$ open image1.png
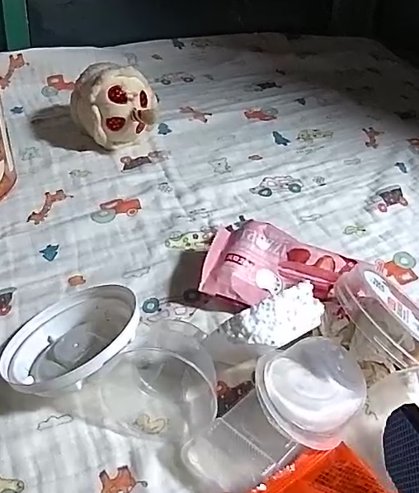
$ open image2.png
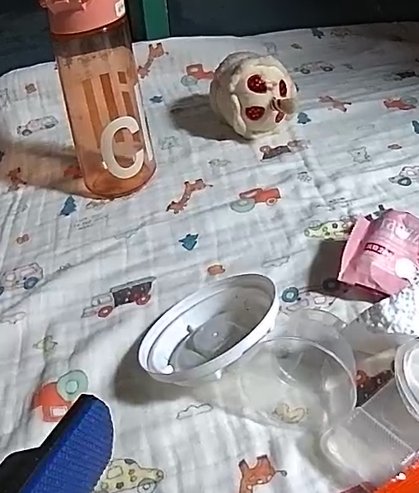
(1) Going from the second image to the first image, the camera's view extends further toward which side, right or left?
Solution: right
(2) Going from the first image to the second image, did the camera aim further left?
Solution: yes
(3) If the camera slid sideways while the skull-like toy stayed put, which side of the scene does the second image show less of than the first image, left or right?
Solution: right
